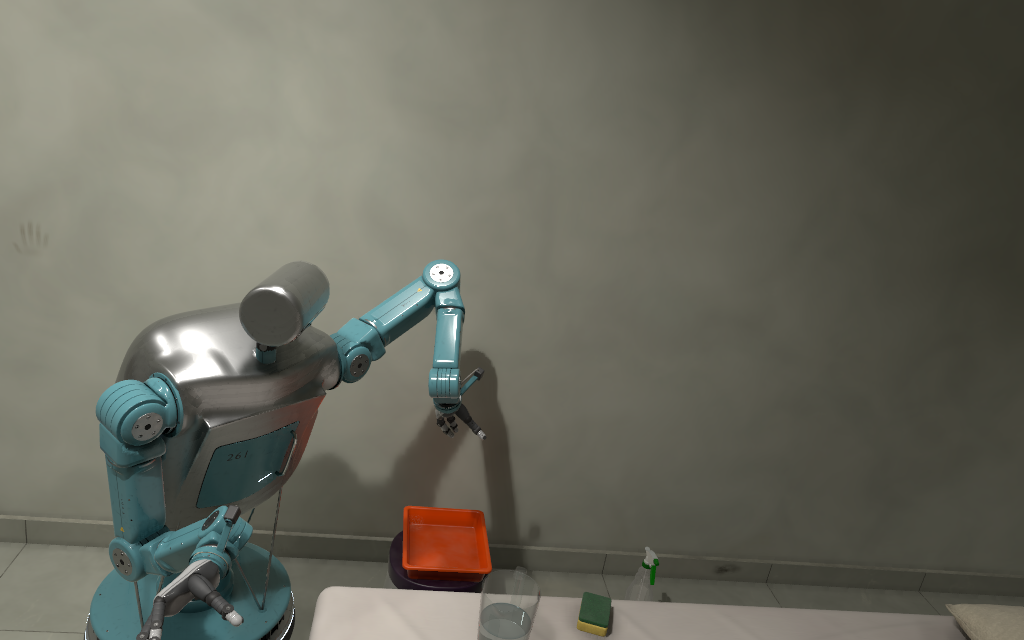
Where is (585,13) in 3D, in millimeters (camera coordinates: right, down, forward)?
(190, -794, 1964)

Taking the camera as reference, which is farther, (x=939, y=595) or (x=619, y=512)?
(x=939, y=595)

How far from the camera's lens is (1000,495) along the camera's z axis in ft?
8.76

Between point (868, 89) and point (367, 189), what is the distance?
1419mm

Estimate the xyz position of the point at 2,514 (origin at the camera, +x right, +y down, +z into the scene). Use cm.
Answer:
(-151.5, 57.8, 225.5)

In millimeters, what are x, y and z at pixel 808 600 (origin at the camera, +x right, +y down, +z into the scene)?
(1022, 966, 2613)

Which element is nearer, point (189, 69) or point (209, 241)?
point (189, 69)

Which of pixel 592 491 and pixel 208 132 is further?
pixel 592 491

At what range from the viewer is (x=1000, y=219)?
230.4 cm

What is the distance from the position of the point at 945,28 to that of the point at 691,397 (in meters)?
1.26

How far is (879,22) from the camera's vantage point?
206.0 centimetres

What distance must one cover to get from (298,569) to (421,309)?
1.08m

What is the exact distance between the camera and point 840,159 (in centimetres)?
218.0

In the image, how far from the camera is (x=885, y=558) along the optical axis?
2.71 m

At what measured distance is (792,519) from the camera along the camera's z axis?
2601 mm

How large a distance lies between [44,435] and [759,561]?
231.0 centimetres

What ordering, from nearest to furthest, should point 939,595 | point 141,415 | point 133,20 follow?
point 141,415, point 133,20, point 939,595

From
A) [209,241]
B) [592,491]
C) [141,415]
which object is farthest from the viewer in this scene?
[592,491]

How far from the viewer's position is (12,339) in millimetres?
2081

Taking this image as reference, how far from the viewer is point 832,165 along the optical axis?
2183mm

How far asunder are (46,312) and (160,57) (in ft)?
2.52

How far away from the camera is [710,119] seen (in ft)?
6.88

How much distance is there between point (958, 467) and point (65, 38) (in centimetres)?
297.9
